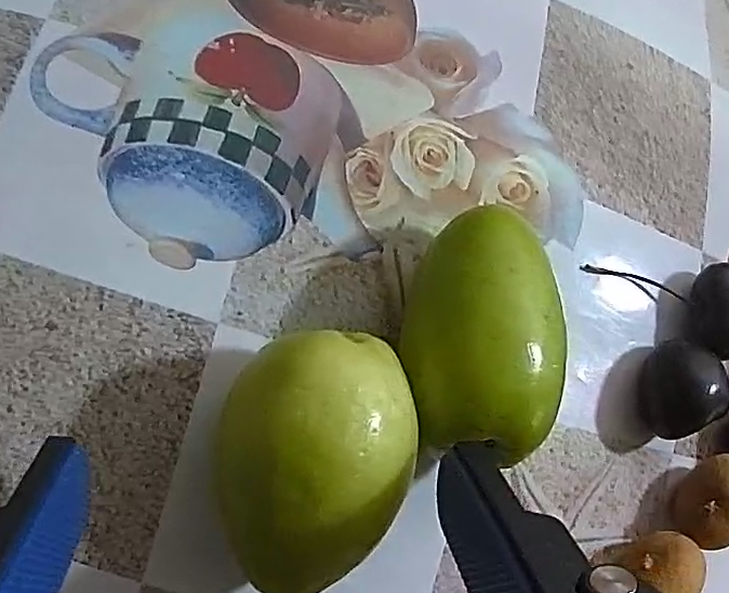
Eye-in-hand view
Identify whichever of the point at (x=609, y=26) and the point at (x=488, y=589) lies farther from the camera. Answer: point at (x=609, y=26)
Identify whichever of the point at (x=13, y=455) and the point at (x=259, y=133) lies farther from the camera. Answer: point at (x=259, y=133)
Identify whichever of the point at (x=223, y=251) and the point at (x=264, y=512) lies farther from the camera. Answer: point at (x=223, y=251)
